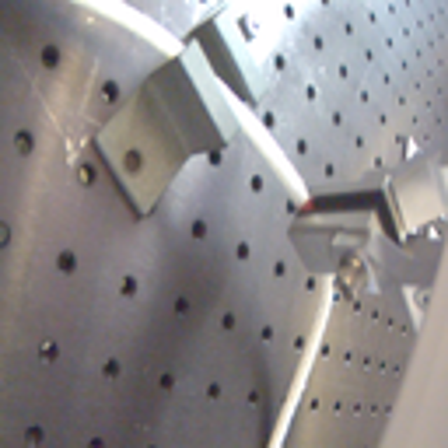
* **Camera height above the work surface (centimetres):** 13
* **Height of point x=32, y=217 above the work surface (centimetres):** 0
